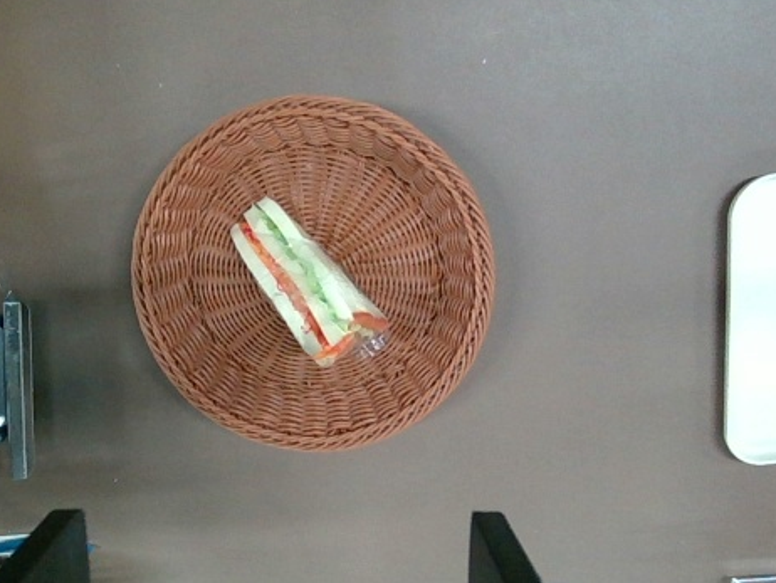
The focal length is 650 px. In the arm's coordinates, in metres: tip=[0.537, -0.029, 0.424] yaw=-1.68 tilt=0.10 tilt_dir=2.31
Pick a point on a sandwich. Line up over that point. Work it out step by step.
Sandwich: pixel (303, 281)
Where the gripper would land: (343, 272)
Gap right in the picture ≈ -0.030 m
Gap up in the picture ≈ -0.003 m
Picture right, in the arm's axes = (cos(yaw), sin(yaw)) = (cos(-1.68), sin(-1.68)) = (-0.109, -0.994)
Picture up, in the arm's axes = (-sin(yaw), cos(yaw)) = (0.994, -0.109)
Move = gap right × picture right + gap up × picture up = -0.030 × (-0.109, -0.994) + (-0.003) × (0.994, -0.109) = (0.000, 0.030) m
Target = tip + move = (0.537, -0.029) + (0.000, 0.030) = (0.537, 0.001) m
Distance to move = √(0.000² + 0.030²) = 0.030 m
Already lined up (within 0.02 m)? 0.030 ≥ 0.02, so no
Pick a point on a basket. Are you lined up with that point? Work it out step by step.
Basket: pixel (430, 355)
Where the gripper would land: (343, 272)
Gap right in the picture ≈ 0.072 m
Gap up in the picture ≈ -0.081 m
Picture right, in the arm's axes = (cos(yaw), sin(yaw)) = (cos(-1.68), sin(-1.68)) = (-0.109, -0.994)
Picture up, in the arm's axes = (-sin(yaw), cos(yaw)) = (0.994, -0.109)
Move = gap right × picture right + gap up × picture up = 0.072 × (-0.109, -0.994) + (-0.081) × (0.994, -0.109) = (-0.088, -0.063) m
Target = tip + move = (0.537, -0.029) + (-0.088, -0.063) = (0.449, -0.092) m
Distance to move = √((-0.088)² + (-0.063)²) = 0.108 m
Lined up (within 0.02 m)? 0.108 ≥ 0.02, so no
